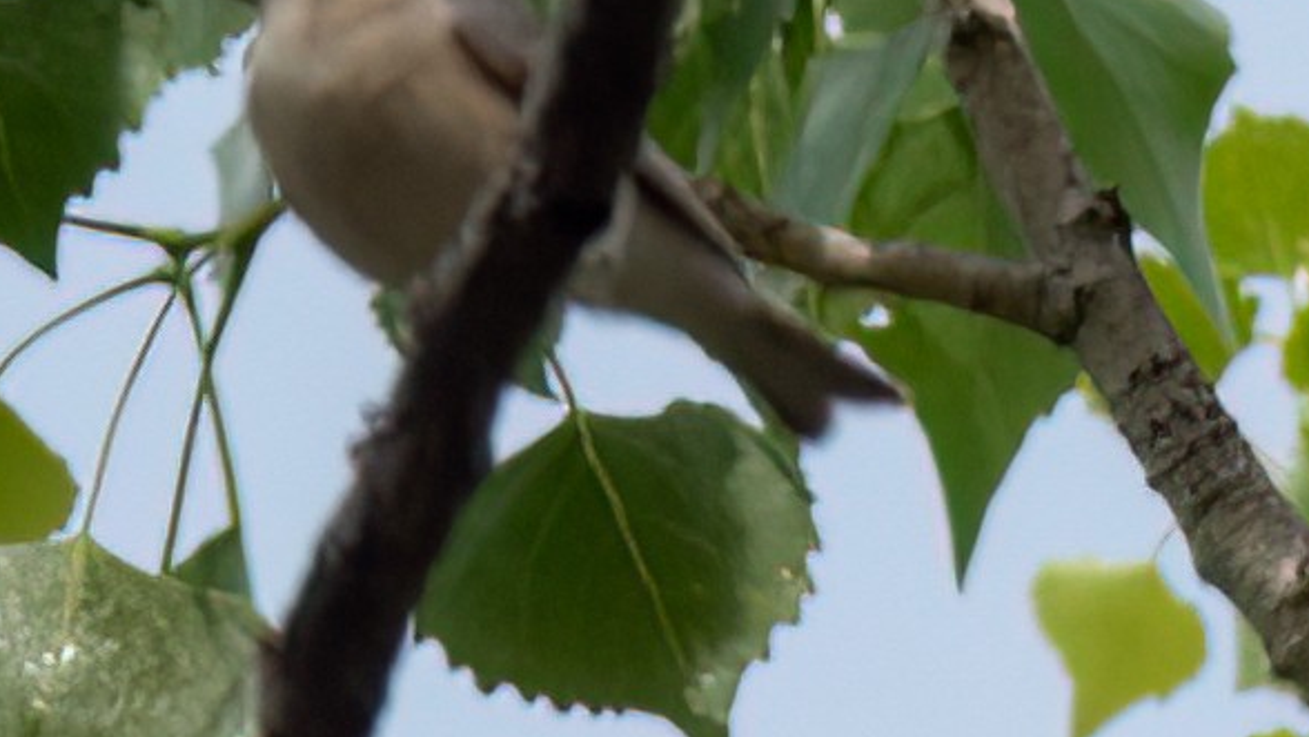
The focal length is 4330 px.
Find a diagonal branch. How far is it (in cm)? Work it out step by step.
Position in the image: (900, 268)
Edge pixels: (700, 192), (1078, 312)
Size in the image = sqrt((1078 - 700)^2 + (312 - 192)^2) = 397 px
Actual size: about 5.6 cm
Depth = focal length * actual size / size in the image = 4330 * 5.6 / 397 = 61.1 cm
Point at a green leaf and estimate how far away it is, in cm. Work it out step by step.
Position in the image: (951, 341)
Edge pixels: (924, 79), (965, 568)
Size in the image = sqrt((965 - 924)^2 + (568 - 79)^2) = 491 px
Actual size: about 7.9 cm
Depth = focal length * actual size / size in the image = 4330 * 7.9 / 491 = 69.7 cm
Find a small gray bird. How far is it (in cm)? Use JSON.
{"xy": [446, 123], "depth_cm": 66.8}
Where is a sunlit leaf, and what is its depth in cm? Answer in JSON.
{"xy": [43, 695], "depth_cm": 58.1}
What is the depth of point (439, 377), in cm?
44.0
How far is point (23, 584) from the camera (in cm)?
59.2
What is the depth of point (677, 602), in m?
0.629
